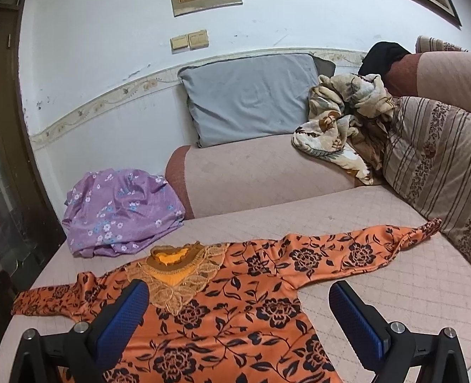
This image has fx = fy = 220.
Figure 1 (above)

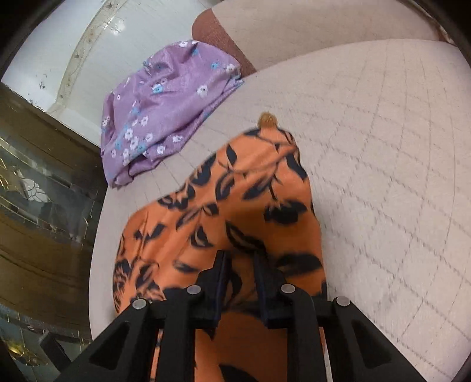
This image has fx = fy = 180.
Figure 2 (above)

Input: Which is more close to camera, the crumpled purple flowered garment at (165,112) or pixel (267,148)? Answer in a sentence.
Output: The crumpled purple flowered garment at (165,112) and pixel (267,148) differ in depth, and the closer of them is pixel (267,148).
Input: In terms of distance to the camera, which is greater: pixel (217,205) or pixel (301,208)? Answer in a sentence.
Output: Looking at pixel (217,205) and pixel (301,208), the one further back is pixel (217,205).
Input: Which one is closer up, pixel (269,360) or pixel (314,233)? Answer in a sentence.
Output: Of pixel (269,360) and pixel (314,233), the one in front from the camera's view is pixel (269,360).
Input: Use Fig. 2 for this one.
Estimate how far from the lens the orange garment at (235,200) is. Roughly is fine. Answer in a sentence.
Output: Measured from the camera, the orange garment at (235,200) is 13 cm away.
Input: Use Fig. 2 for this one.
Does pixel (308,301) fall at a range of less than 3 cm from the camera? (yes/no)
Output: no
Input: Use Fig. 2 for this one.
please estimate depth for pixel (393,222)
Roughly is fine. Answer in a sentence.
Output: Looking through the camera, pixel (393,222) is about 10 cm away.
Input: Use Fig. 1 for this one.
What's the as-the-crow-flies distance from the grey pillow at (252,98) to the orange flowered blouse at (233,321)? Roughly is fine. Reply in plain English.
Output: Straight-line distance, the grey pillow at (252,98) to the orange flowered blouse at (233,321): 78 cm.
